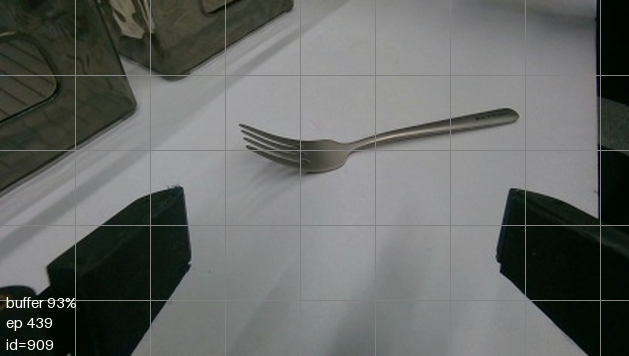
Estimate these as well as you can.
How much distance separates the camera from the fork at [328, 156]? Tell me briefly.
18.4 cm or so.
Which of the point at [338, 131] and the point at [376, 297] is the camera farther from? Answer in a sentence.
The point at [338, 131] sits farther back.
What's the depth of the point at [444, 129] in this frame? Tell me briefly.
Estimated at 20.8 cm.
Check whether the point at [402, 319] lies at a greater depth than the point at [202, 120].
No
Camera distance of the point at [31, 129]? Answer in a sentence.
The point at [31, 129] sits about 14.8 cm away.
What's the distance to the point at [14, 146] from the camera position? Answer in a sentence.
The point at [14, 146] sits about 14.5 cm away.
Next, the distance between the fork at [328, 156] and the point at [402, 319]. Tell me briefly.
Somewhere around 9.2 cm.
